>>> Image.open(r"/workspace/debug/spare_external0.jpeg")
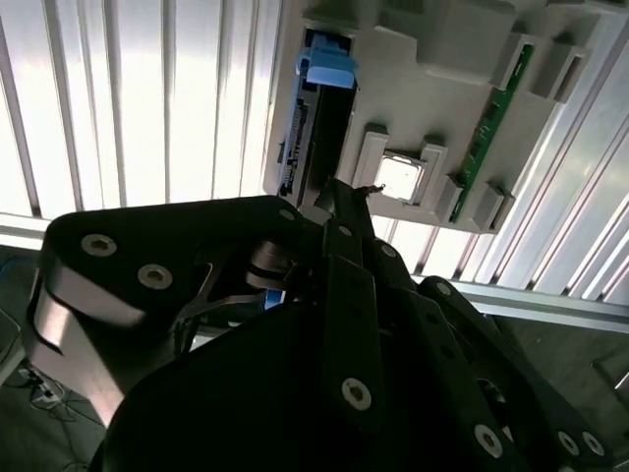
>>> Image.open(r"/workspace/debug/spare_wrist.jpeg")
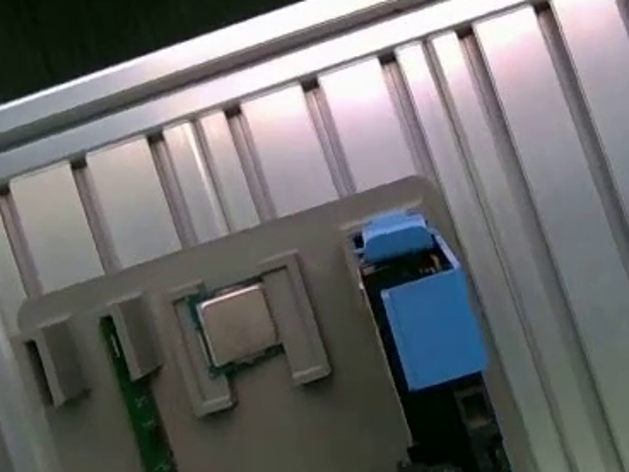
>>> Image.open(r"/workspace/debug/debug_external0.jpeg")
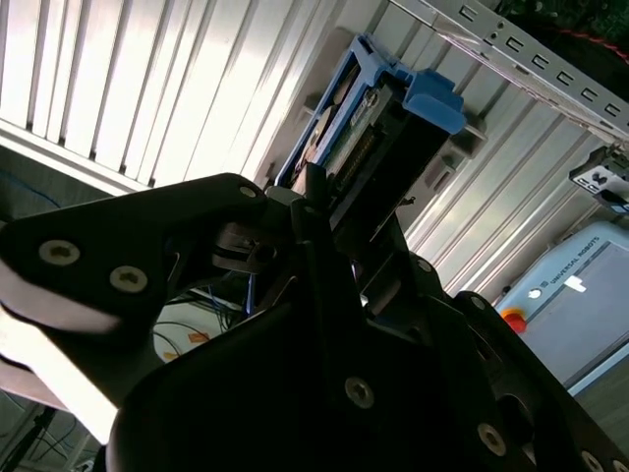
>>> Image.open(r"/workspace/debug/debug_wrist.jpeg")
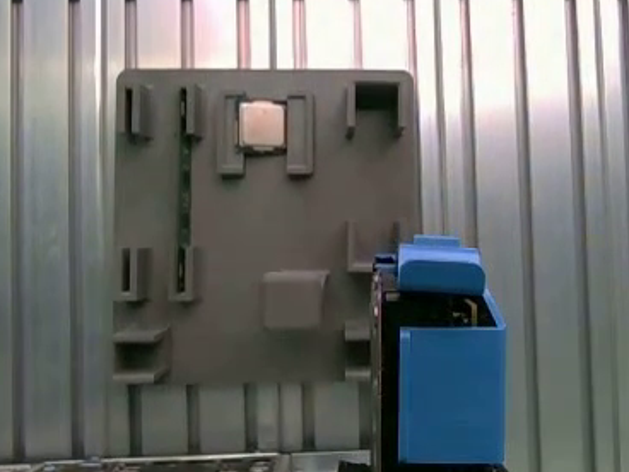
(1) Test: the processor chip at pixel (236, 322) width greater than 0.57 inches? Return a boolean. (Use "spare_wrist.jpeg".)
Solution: True
